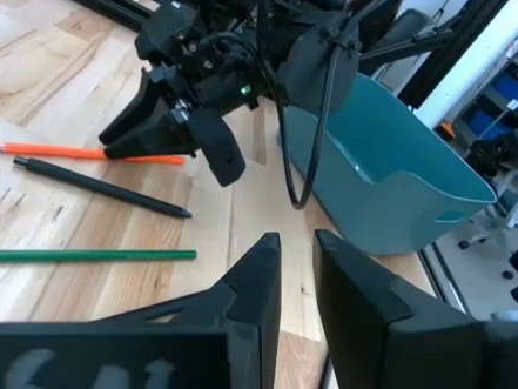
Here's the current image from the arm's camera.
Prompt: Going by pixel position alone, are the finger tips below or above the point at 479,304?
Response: above

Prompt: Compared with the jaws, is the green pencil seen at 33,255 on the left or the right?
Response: left

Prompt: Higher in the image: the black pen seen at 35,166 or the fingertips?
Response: the black pen seen at 35,166

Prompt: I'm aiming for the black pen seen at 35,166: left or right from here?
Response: left

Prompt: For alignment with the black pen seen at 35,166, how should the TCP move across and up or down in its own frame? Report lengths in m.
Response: 0.186 m left; 0.035 m down

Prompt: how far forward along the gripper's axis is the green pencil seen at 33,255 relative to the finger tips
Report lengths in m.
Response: 0.116 m

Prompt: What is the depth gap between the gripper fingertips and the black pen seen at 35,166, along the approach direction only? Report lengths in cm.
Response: 18.5 cm

